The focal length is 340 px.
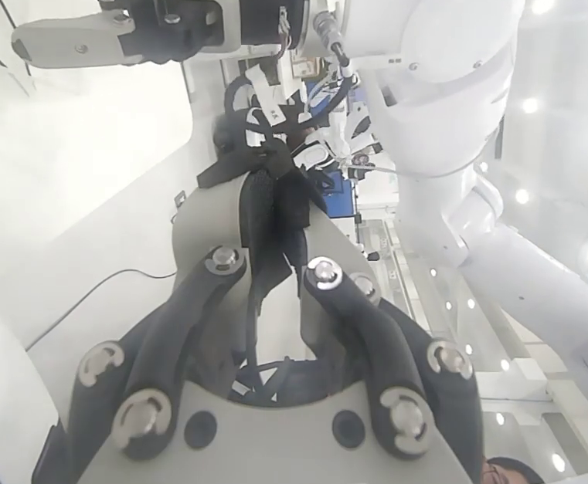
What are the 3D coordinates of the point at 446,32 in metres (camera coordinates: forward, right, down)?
(0.190, 0.092, -0.127)

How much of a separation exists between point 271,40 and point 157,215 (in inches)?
63.39

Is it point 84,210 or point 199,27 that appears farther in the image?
point 84,210

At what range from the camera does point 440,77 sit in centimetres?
21.7

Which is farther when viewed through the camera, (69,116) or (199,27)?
(69,116)

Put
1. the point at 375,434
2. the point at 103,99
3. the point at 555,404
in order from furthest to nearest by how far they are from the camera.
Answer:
the point at 555,404, the point at 103,99, the point at 375,434

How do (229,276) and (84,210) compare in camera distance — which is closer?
(229,276)

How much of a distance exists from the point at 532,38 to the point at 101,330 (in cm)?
639.4

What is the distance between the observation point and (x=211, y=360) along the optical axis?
0.087m

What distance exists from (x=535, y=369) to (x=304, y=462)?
6236mm

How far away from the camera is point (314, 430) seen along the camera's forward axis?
0.221 feet

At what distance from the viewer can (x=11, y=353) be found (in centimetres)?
60.0

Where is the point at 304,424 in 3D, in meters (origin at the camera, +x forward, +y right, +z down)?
(0.068, 0.002, 0.031)

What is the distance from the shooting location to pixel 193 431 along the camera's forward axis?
0.067 metres

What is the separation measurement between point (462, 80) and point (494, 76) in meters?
0.027

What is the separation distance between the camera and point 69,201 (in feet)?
1.020

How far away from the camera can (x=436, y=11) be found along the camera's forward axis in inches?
7.06

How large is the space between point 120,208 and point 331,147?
141.3 centimetres

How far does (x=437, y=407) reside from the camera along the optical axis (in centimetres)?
7.3

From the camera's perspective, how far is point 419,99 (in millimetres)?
242

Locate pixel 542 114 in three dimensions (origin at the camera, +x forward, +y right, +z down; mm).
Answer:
(4861, 3613, -1900)

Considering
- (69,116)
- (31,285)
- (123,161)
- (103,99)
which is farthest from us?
(31,285)

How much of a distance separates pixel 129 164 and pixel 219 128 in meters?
2.146
